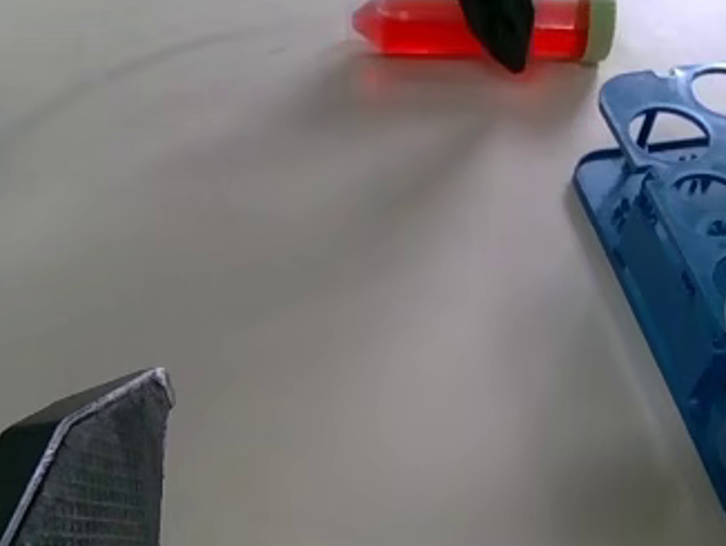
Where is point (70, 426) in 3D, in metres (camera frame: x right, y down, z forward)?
(-0.026, 0.014, 0.078)

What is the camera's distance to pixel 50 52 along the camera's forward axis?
0.378 m

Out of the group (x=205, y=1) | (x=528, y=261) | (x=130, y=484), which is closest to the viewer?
(x=130, y=484)

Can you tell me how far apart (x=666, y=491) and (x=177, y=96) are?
9.52 inches

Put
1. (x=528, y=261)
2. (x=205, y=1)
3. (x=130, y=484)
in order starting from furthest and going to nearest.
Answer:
(x=205, y=1)
(x=528, y=261)
(x=130, y=484)

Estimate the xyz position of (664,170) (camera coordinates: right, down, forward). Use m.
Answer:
(0.100, -0.034, 0.291)

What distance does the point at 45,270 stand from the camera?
1.005 ft

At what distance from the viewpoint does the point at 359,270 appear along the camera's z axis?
0.318 m

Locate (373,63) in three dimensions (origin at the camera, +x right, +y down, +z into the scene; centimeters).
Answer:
(0.5, -9.1, 39.2)

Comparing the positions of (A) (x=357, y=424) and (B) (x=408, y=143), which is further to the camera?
(B) (x=408, y=143)

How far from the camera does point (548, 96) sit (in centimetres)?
38.7

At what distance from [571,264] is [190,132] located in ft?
0.515

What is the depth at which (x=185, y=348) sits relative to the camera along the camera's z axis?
11.45 inches

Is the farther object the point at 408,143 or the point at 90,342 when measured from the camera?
the point at 408,143

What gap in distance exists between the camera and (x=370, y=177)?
0.348 metres

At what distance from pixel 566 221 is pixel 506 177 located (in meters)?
0.031

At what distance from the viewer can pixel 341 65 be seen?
38.9 centimetres

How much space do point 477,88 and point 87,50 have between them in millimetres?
167

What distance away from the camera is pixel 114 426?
86mm

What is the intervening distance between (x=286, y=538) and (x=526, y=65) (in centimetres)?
24.3

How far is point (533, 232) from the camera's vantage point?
0.336 m

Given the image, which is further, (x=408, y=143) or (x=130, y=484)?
(x=408, y=143)

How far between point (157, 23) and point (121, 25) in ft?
0.050
